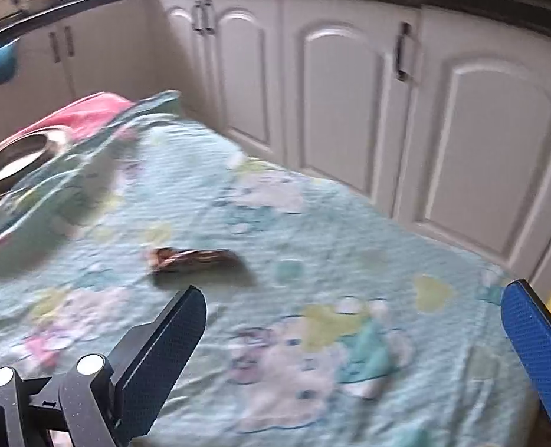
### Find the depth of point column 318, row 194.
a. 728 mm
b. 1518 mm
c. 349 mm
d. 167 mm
c. 349 mm

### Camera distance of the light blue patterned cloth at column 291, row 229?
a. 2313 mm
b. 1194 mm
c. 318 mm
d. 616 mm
c. 318 mm

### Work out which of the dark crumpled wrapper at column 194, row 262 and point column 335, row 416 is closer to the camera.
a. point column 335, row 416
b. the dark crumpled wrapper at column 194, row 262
a. point column 335, row 416

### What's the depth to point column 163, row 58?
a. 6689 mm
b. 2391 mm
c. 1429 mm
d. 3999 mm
c. 1429 mm

